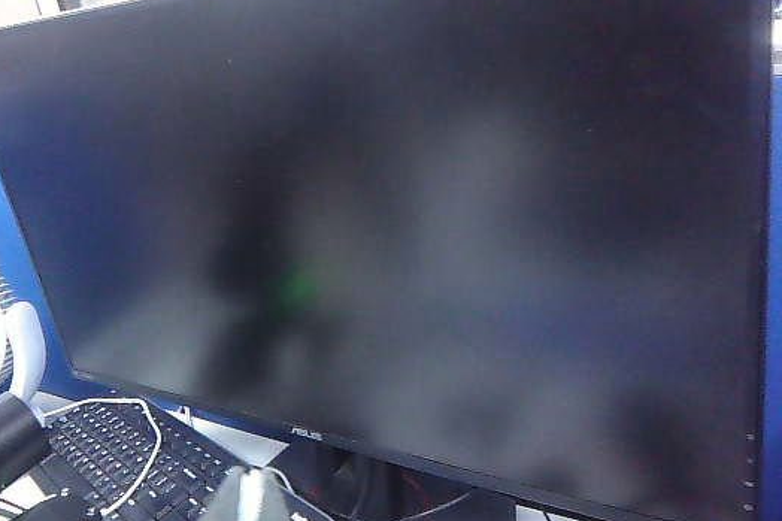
How much do the fingers need to go left or right to get in line with the monitor?
Approximately 5.8 centimetres right.
how far do the fingers have to go forward to get to the monitor
Close to 25.5 centimetres.
